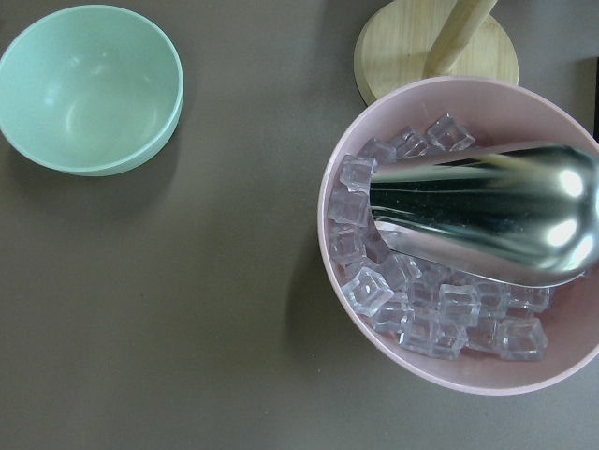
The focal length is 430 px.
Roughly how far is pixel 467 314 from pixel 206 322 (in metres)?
0.189

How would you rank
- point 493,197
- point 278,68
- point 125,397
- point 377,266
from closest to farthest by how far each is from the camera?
1. point 493,197
2. point 377,266
3. point 125,397
4. point 278,68

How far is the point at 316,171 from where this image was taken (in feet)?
1.201

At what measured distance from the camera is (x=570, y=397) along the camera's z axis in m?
0.336

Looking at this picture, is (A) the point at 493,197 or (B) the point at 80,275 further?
(B) the point at 80,275

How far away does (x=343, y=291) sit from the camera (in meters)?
0.275

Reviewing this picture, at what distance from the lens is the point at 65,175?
0.352 metres

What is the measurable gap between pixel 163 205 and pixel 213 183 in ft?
0.146

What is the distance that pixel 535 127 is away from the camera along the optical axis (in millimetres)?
299

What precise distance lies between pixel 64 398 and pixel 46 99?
0.228m

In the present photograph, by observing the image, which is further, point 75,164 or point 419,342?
point 75,164

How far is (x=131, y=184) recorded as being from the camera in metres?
0.354

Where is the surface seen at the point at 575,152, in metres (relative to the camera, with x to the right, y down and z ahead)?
(0.170, -0.044, 0.267)

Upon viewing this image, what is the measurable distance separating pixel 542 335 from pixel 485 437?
3.98 inches

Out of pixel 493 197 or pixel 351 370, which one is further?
pixel 351 370

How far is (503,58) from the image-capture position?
1.274 feet

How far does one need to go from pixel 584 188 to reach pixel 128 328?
0.321 metres

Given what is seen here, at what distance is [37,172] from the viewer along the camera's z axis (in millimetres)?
352

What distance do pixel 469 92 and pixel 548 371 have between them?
185 millimetres

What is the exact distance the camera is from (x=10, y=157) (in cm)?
35.3

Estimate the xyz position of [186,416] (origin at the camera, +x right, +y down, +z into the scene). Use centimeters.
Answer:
(-8.3, 14.1, 31.6)

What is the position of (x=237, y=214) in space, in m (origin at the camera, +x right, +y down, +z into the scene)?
(-0.052, -0.008, 0.353)

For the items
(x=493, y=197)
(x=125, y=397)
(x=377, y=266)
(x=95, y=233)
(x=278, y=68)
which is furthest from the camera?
(x=278, y=68)
